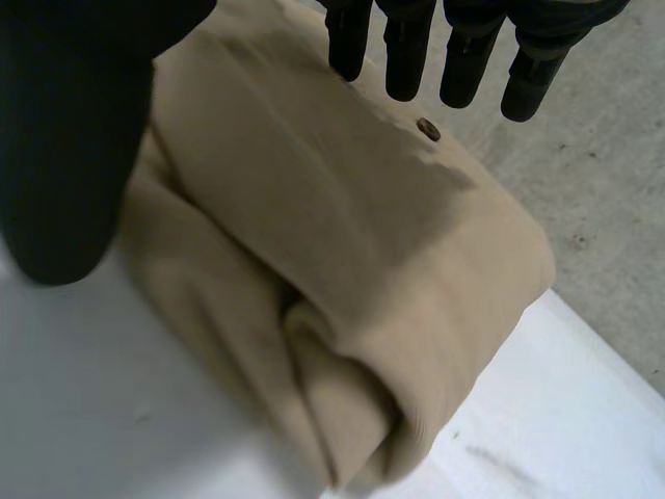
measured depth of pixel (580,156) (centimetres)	56.8
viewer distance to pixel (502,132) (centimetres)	61.8
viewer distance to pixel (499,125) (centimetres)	61.9
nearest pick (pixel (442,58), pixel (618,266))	pixel (618,266)
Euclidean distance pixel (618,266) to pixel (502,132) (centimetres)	24.9
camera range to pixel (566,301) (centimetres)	58.8
